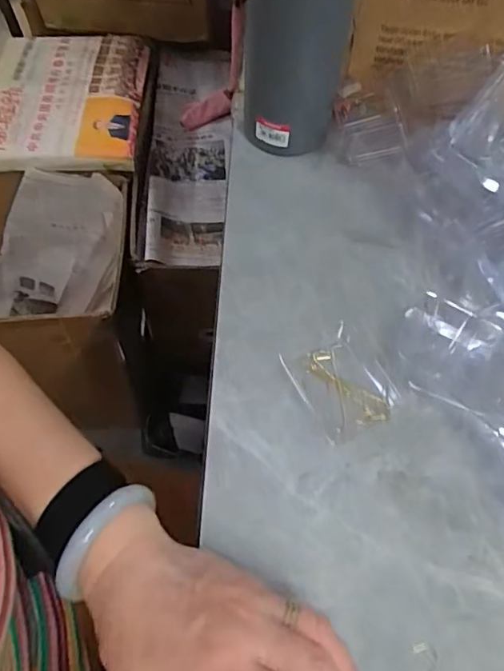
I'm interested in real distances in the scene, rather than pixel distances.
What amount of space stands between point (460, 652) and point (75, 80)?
1.007 m

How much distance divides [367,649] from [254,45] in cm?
51.0

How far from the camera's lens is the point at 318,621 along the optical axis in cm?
29.2

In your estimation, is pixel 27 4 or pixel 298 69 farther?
pixel 27 4

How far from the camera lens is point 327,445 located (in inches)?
14.84

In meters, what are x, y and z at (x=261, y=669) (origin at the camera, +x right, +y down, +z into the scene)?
(0.005, 0.151, 0.272)

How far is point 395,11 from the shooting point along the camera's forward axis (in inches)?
17.66

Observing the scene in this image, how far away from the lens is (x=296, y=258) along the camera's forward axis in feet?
1.470

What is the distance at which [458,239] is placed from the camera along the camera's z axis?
43.5 cm

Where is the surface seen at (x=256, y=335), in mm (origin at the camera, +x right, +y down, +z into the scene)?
(4, -2, 419)

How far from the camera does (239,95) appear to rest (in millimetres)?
545

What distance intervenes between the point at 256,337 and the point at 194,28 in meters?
0.926

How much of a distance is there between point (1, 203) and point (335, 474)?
88.1 cm

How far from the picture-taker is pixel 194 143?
1.030 metres

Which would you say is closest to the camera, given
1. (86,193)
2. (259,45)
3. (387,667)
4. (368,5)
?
(387,667)

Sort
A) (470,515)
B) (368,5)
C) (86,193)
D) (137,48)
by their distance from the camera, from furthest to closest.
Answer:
1. (137,48)
2. (86,193)
3. (368,5)
4. (470,515)

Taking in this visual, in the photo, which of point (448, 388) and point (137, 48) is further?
point (137, 48)

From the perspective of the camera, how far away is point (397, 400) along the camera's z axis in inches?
15.34

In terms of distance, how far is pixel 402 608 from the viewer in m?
0.335

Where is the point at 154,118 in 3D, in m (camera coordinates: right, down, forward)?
(-0.193, -0.428, 1.037)

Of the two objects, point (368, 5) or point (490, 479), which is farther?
point (368, 5)

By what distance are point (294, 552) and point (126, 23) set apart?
3.584 ft

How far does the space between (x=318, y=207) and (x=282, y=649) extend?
323 millimetres
